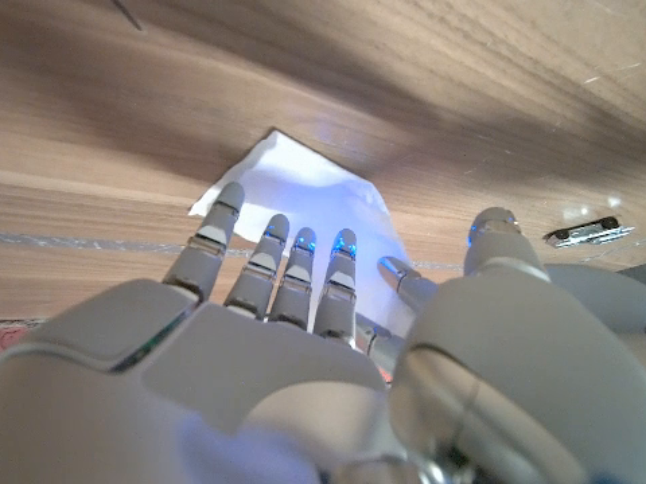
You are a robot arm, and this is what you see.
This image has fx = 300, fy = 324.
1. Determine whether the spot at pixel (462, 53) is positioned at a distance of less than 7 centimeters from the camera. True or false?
false
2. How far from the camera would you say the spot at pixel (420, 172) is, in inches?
It's about 8.4 inches away.
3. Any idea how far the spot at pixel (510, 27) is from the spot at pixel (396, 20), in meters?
Just about 0.051 meters.
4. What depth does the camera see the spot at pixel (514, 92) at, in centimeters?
Roughly 16.0 centimeters.
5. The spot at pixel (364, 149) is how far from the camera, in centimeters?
Depth: 18.3 centimeters.
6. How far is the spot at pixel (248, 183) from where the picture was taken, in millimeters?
175 millimeters, roughly.
